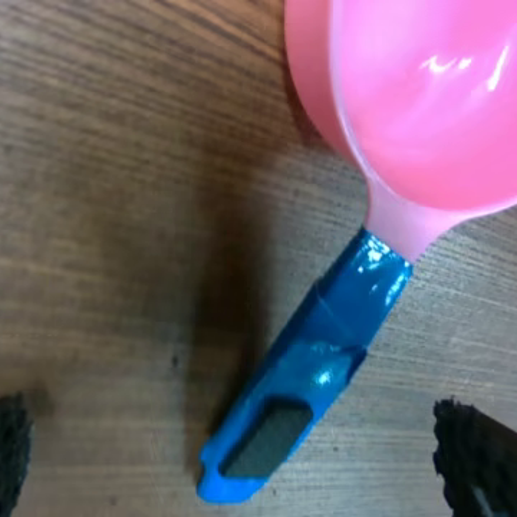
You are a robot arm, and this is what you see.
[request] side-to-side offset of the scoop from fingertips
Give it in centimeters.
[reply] 5.4 cm to the right.
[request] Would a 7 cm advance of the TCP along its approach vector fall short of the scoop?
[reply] No.
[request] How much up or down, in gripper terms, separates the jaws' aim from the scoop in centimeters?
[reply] 5.9 cm up.
